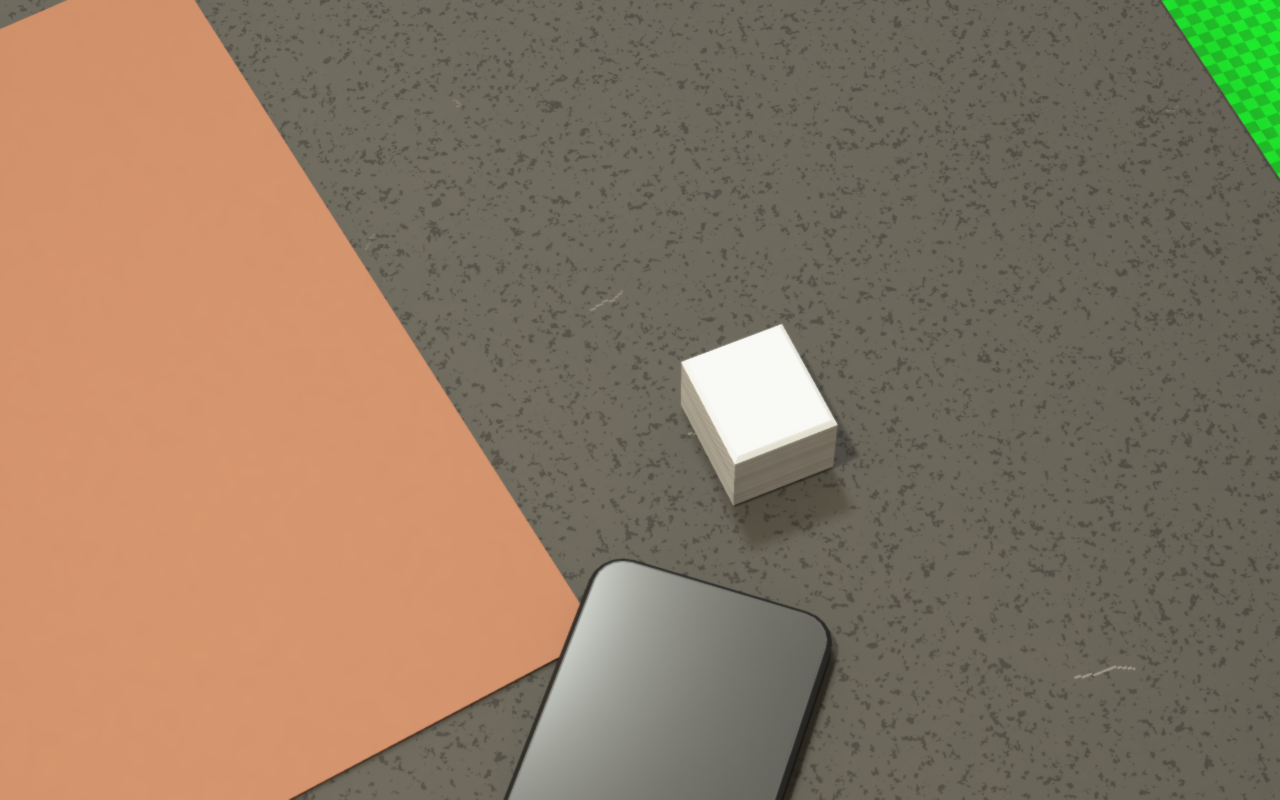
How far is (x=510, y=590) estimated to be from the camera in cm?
74.2

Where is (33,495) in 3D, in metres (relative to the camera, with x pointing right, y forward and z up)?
(-0.173, 0.759, -0.027)

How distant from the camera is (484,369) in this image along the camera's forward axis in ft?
2.562

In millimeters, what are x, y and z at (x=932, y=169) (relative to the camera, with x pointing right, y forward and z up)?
(90, 816, 71)

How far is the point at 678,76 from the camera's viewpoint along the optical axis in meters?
0.836

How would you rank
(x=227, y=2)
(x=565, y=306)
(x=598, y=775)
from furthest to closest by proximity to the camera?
(x=227, y=2) → (x=565, y=306) → (x=598, y=775)

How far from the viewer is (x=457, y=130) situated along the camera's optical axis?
0.826 metres

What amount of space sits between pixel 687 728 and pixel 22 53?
1.032 ft

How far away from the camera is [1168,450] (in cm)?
76.5

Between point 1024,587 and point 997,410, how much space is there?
58 mm

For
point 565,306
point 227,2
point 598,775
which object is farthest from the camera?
point 227,2

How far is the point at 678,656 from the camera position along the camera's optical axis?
0.723 m

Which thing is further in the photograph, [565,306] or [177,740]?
[565,306]

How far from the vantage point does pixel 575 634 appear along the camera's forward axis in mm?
727

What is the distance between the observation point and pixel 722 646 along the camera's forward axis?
72.5 centimetres

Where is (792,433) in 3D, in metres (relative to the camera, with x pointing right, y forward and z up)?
(0.042, 0.738, -0.009)

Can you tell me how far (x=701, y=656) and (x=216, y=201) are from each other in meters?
0.214

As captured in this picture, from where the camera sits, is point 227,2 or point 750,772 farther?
point 227,2

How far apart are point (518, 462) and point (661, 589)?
0.202 feet

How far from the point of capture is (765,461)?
0.741m

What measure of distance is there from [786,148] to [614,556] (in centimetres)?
15.1

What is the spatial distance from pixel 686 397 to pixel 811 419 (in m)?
0.041
